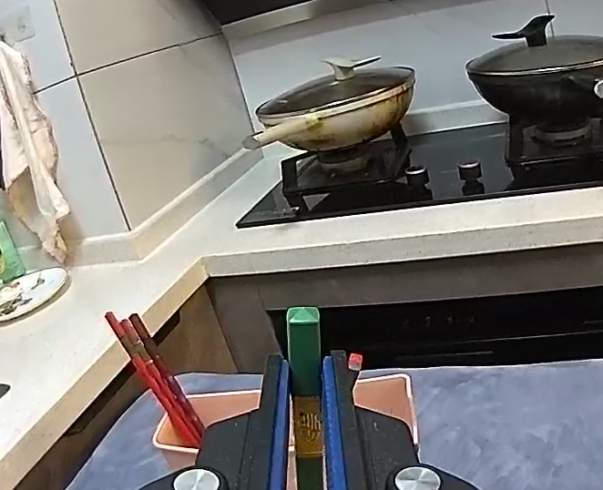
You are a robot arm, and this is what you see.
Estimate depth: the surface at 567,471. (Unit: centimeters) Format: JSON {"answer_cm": 42.6}
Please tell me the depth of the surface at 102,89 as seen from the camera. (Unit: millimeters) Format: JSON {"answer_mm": 962}
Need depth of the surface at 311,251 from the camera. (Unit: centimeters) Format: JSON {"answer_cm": 88.5}
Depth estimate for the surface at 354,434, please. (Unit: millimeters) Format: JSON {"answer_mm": 91}
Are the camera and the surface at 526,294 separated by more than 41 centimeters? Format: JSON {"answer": true}
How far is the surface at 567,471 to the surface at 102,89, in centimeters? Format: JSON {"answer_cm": 93.5}
